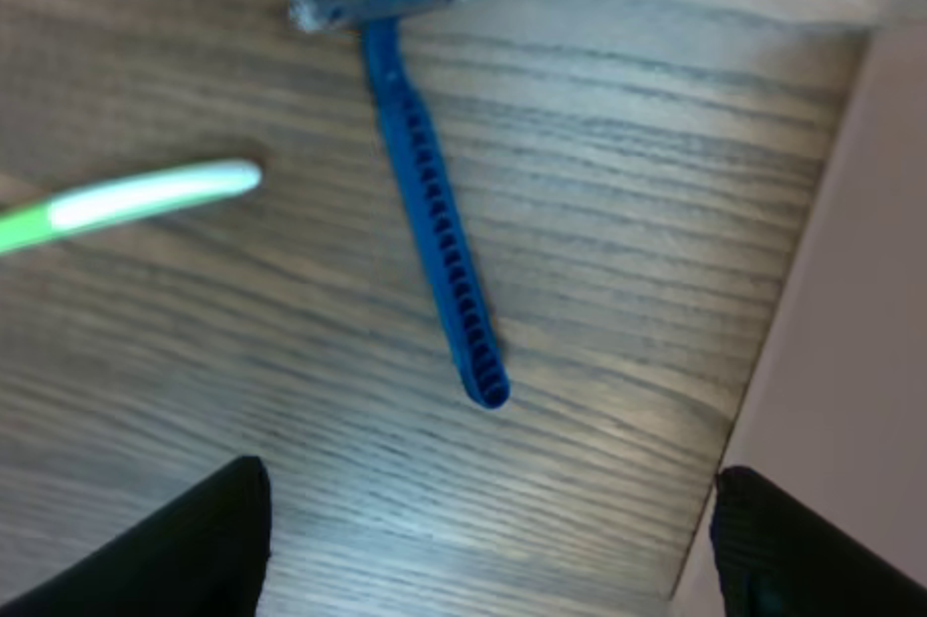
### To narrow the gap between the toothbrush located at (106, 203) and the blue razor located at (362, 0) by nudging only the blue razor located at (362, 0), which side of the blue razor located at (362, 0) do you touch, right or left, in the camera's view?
right

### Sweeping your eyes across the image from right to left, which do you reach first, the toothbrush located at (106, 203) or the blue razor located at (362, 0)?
the blue razor

